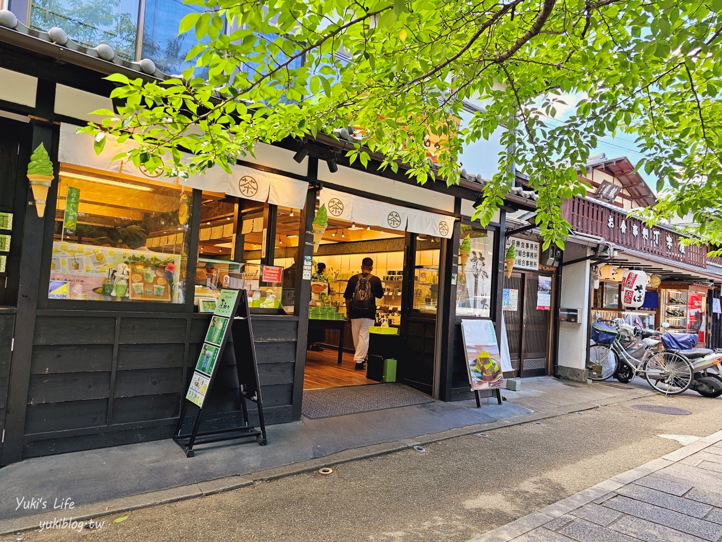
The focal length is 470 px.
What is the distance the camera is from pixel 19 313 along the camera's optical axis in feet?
13.9

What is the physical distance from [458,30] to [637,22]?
133cm

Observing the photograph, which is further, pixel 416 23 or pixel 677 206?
pixel 677 206

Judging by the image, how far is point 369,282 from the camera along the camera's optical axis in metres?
9.92

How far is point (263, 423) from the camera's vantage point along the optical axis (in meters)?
5.21

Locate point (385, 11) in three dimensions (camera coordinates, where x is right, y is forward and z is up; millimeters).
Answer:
(142, 2762, 1522)

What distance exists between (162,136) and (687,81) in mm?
5721

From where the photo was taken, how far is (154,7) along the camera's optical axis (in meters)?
5.50

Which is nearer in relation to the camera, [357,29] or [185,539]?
[185,539]

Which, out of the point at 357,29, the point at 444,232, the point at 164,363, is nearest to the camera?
the point at 357,29

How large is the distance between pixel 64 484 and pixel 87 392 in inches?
36.0

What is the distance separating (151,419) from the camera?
497 cm

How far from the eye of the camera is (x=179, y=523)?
3.60 m

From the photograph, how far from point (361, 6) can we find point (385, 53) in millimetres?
939

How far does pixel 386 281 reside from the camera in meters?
12.1

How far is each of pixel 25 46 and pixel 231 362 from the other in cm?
361

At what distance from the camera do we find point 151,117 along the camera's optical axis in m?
3.82

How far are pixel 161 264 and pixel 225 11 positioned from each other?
2.76 m

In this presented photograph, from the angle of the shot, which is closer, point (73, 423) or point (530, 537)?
point (530, 537)

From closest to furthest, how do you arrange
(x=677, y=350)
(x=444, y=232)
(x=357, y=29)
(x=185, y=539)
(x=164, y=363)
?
(x=185, y=539), (x=357, y=29), (x=164, y=363), (x=444, y=232), (x=677, y=350)

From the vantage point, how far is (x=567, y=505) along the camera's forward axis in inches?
166

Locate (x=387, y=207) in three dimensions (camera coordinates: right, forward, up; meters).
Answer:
(0.41, 7.08, 0.95)

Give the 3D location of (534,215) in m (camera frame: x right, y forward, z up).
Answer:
(3.60, 9.80, 1.16)
